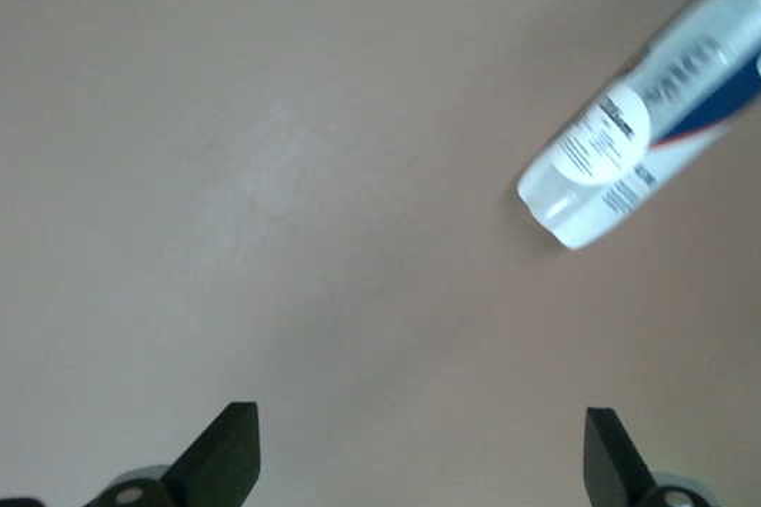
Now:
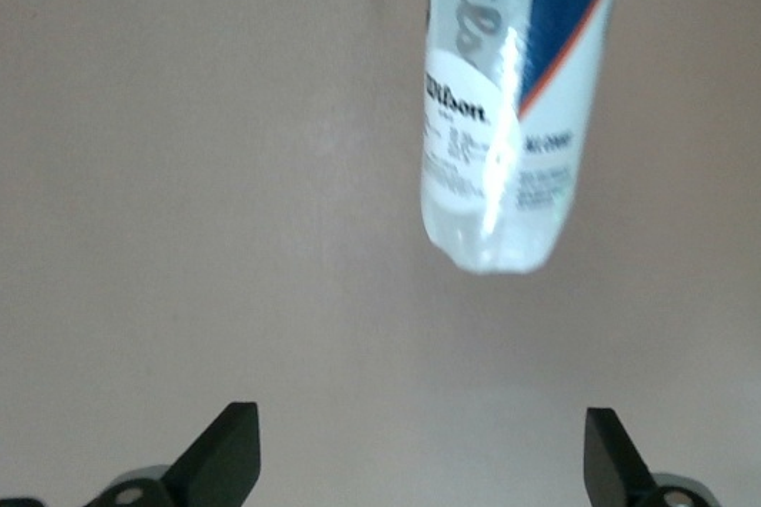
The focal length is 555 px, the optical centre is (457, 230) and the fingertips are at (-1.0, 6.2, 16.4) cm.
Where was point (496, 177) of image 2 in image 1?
[609, 174]
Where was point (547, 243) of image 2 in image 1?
[594, 233]
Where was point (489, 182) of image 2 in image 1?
[602, 173]
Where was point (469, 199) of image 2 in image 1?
[582, 174]
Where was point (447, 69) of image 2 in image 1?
[627, 100]
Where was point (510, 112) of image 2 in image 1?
[644, 144]
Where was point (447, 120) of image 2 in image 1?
[604, 125]
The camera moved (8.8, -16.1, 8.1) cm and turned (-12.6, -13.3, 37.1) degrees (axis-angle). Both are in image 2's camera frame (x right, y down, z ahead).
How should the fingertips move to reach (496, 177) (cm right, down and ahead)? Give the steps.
Same point in image 1: (609, 174)
Lens distortion: small
With the camera's turn undone = (609, 174) rotated by (12.6, 13.3, -37.1) degrees = (646, -97)
Parallax in y = -97 - 177 = -274 px
Pixels from centre = -97 - 230 = -327 px
Depth = (focal length * move down - pixels from centre * move ahead) / parallax = (555 * (-16.1) - (-327) * 8.1) / (-274) = (-8935.5 - (-2648.7)) / (-274) = -6286.8 / (-274) = 22.9 cm
Right of the camera = (x - centre x) * depth / focal length = (496 - 457) * 22.9 / 555 = 1.6 cm
Down from the camera = (y - centre y) * depth / focal length = (177 - 230) * 22.9 / 555 = -2.2 cm
From the fingertips = (right, down, depth) - fingertips = (1.6, -2.2, 22.9) - (-1.0, 6.2, 16.4) = (2.6, -8.4, 6.5) cm
Is that point where the fingertips would close? no
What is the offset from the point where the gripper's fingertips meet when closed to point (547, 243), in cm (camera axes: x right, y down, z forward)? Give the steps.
Same point in image 1: (594, 233)
Lens distortion: small
With the camera's turn undone = (594, 233) rotated by (12.6, 13.3, -37.1) degrees = (670, -27)
Parallax in y = -27 - 243 = -270 px
Pixels from centre = -27 - 230 = -257 px
Depth = (focal length * move down - pixels from centre * move ahead) / parallax = (555 * (-16.1) - (-257) * 8.1) / (-270) = (-8935.5 - (-2081.7)) / (-270) = -6853.8 / (-270) = 25.4 cm
Right of the camera = (x - centre x) * depth / focal length = (547 - 457) * 25.4 / 555 = 4.1 cm
Down from the camera = (y - centre y) * depth / focal length = (243 - 230) * 25.4 / 555 = 0.6 cm
From the fingertips = (right, down, depth) - fingertips = (4.1, 0.6, 25.4) - (-1.0, 6.2, 16.4) = (5.1, -5.6, 9.0) cm
Is that point where the fingertips would close? no
